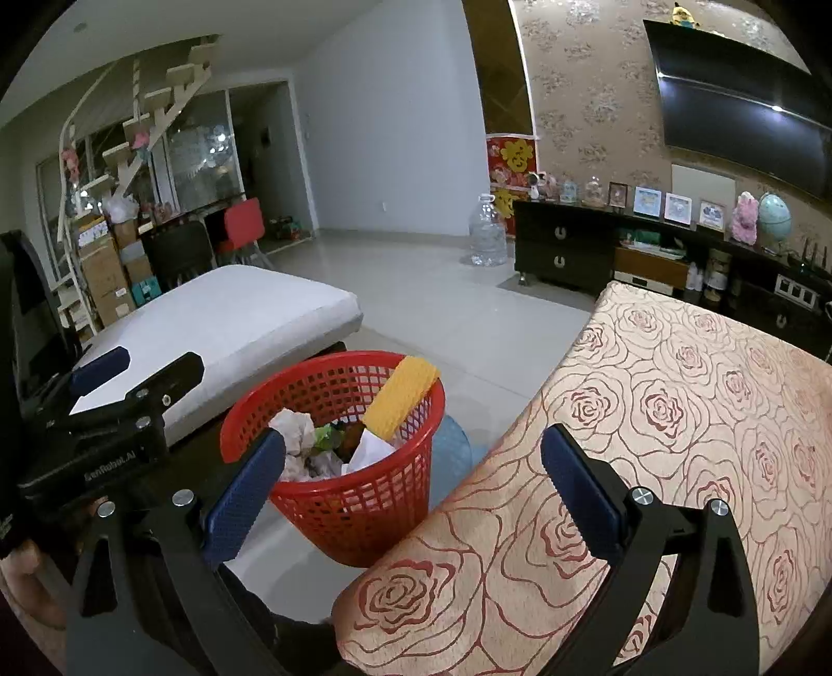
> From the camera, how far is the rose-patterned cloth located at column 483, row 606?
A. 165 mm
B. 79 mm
A
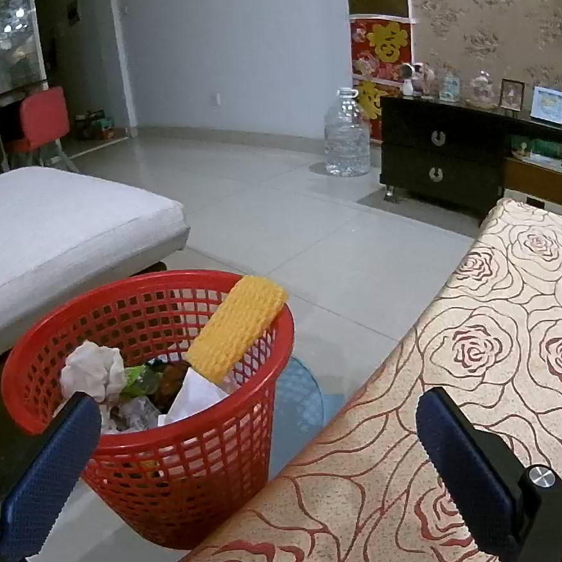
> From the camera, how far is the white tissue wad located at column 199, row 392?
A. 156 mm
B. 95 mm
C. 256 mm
C
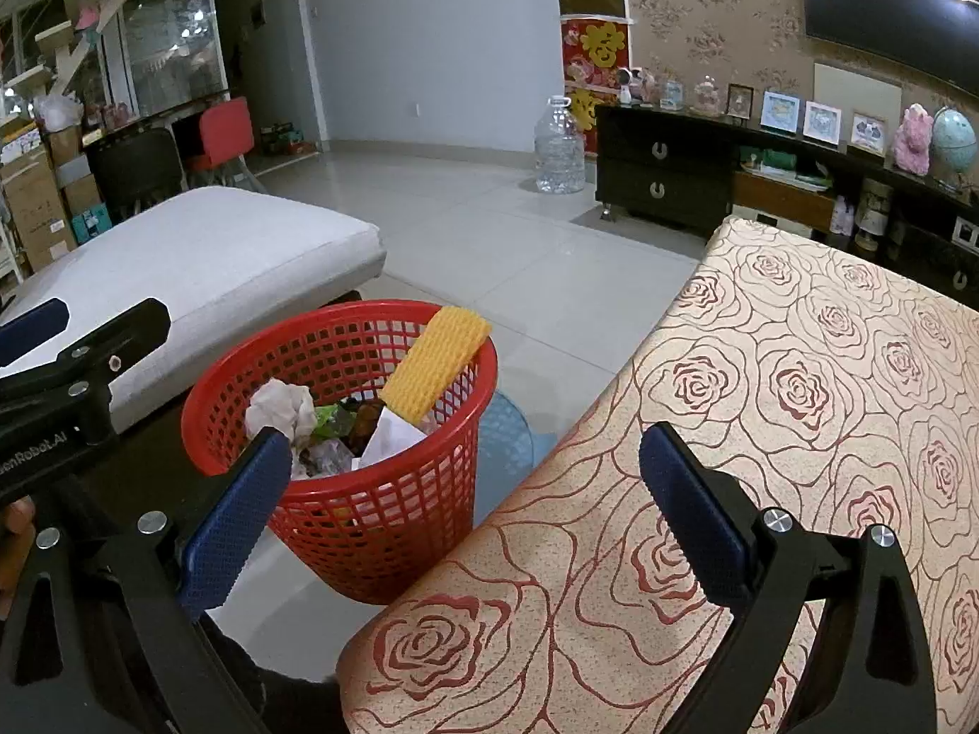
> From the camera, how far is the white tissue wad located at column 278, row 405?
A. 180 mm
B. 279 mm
B
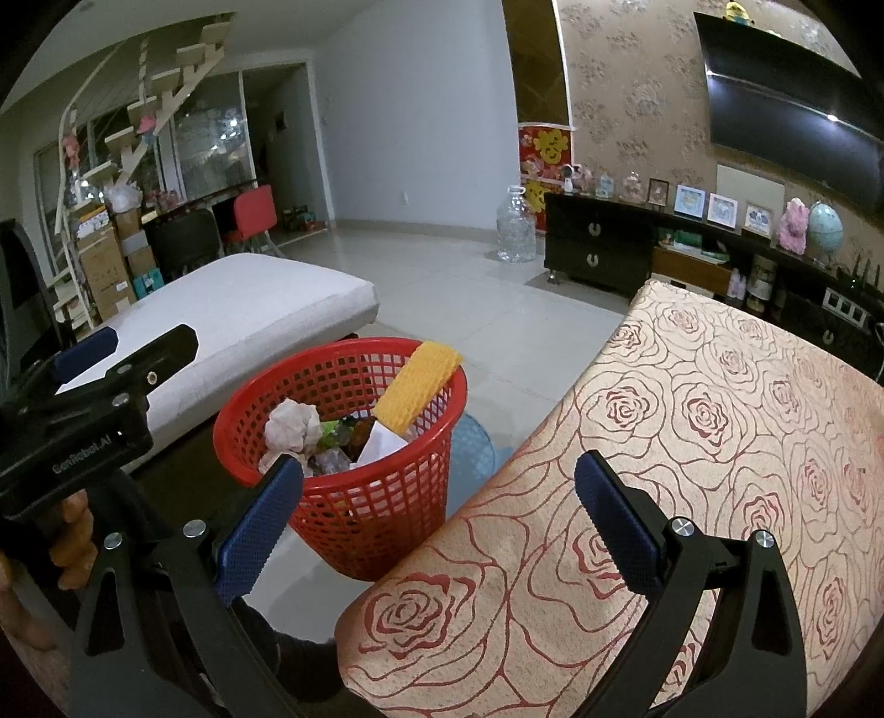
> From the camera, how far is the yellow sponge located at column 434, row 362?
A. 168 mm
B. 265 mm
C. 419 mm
B
